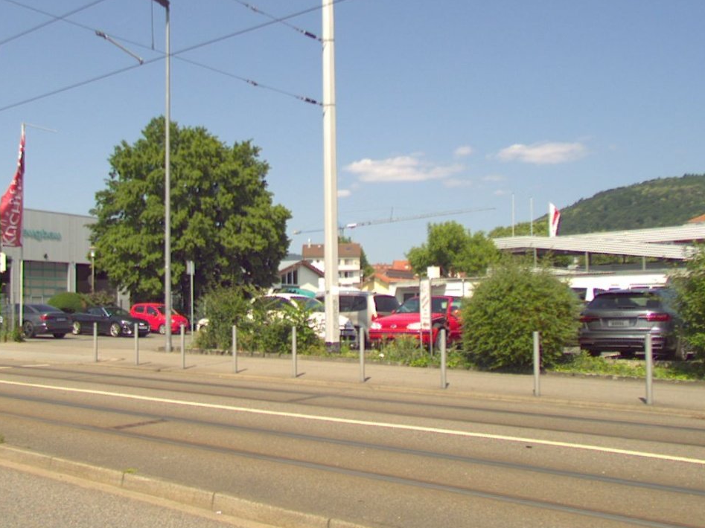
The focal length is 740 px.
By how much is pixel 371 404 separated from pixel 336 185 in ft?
25.7

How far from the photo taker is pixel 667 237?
7471 cm

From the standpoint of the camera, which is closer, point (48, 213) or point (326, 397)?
point (326, 397)

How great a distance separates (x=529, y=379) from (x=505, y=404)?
2.95 m

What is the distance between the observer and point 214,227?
40576 millimetres

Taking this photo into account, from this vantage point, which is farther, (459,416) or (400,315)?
(400,315)

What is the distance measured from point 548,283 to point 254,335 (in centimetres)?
722

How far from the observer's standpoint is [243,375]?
45.7 ft

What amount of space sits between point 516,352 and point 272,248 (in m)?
29.1

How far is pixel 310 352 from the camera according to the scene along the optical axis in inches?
671

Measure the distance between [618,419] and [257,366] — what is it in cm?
827

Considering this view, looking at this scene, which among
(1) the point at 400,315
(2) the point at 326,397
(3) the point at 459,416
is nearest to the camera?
(3) the point at 459,416

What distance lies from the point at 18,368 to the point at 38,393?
5453 mm

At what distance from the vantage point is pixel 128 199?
1584 inches

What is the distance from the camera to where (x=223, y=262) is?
40.8m

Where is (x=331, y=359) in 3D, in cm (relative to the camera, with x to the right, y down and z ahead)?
(-49, 204, 1643)

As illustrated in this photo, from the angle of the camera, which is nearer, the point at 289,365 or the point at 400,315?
the point at 289,365

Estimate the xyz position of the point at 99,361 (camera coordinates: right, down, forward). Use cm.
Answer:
(-620, 231, 1749)

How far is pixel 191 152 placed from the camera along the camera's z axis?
41442 mm

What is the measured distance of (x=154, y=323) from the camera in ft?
122

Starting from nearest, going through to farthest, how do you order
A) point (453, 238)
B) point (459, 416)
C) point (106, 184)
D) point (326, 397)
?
point (459, 416) → point (326, 397) → point (106, 184) → point (453, 238)

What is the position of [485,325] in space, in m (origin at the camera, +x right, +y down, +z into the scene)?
(2.38, 1.10, 14.14)

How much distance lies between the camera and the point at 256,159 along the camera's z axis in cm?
4697
